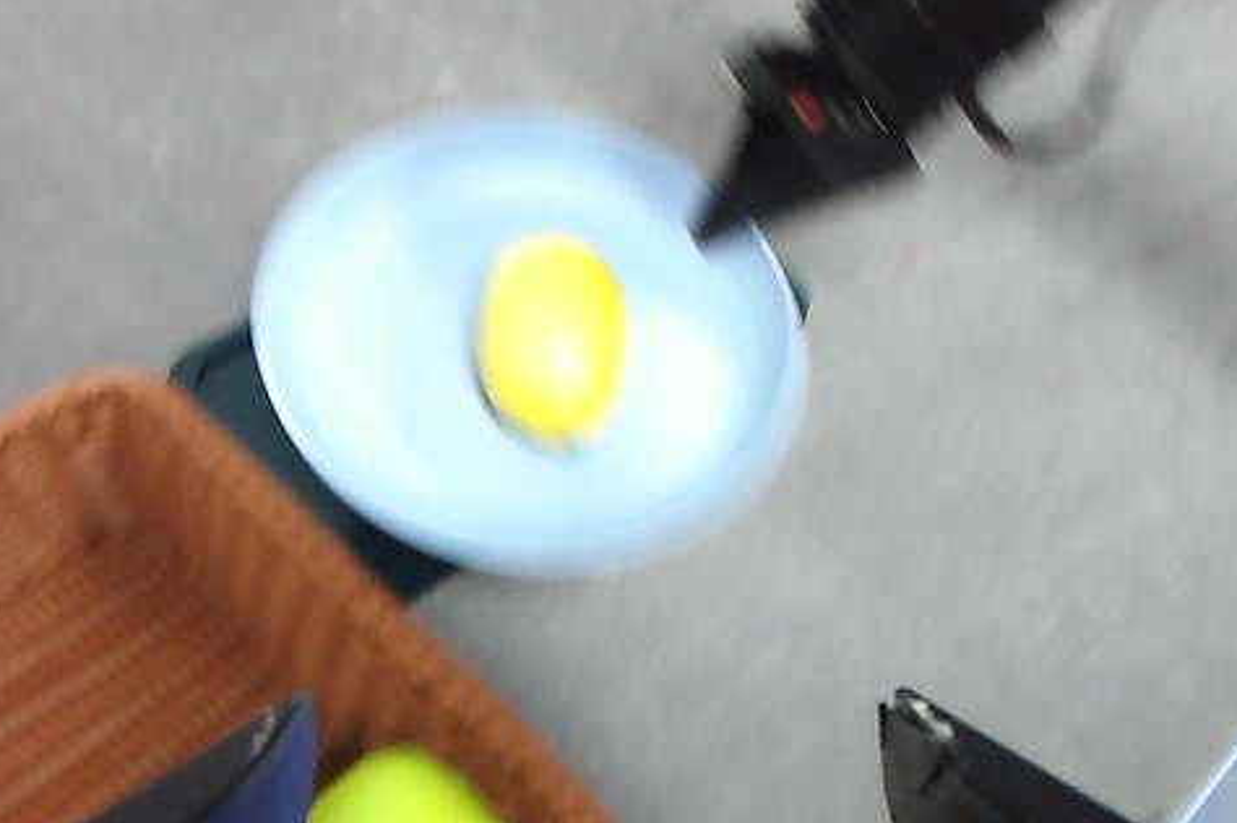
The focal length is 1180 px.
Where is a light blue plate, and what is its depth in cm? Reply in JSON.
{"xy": [378, 256], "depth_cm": 52.9}
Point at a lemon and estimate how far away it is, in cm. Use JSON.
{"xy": [558, 316], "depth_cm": 47.4}
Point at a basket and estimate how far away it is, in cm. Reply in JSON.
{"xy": [14, 636], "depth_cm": 45.3}
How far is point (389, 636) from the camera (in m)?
0.398
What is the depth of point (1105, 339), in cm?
57.0
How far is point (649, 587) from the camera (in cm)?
48.5
